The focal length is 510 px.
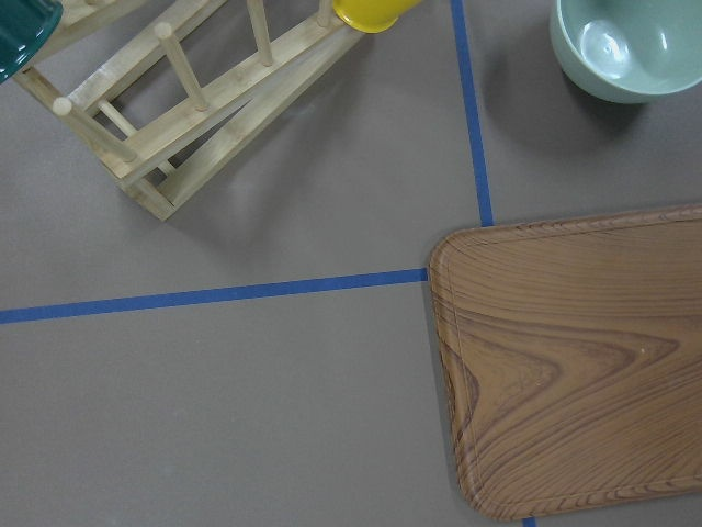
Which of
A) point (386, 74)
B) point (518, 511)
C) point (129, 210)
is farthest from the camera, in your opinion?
point (386, 74)

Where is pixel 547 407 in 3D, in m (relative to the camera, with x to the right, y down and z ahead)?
(0.145, 0.104, 0.377)

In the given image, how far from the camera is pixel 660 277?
0.394 metres

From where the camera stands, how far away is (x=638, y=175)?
0.417 m

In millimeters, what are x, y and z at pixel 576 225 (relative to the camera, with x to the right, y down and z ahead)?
(175, -32, 397)

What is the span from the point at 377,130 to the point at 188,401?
0.258 m

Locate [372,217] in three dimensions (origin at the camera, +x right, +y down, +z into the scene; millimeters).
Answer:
(17, -39, 406)

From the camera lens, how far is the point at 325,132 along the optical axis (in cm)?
41.5

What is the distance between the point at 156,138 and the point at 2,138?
7.31 inches

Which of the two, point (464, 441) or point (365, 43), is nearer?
point (464, 441)

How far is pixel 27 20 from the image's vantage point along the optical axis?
274 mm

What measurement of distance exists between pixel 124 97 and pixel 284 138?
13.4 cm

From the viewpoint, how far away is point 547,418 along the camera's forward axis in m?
0.376

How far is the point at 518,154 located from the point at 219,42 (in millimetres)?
263

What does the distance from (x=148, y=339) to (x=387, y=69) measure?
288mm

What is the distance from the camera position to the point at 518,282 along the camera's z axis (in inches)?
15.33

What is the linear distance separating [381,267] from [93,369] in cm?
22.9

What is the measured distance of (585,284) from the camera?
1.282 feet

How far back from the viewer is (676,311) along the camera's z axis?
391 mm

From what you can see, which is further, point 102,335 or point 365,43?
point 365,43

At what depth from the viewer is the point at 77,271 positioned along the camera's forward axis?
390mm

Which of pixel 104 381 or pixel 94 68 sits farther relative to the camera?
pixel 94 68

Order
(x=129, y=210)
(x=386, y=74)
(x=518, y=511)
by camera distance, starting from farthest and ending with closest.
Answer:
(x=386, y=74), (x=129, y=210), (x=518, y=511)
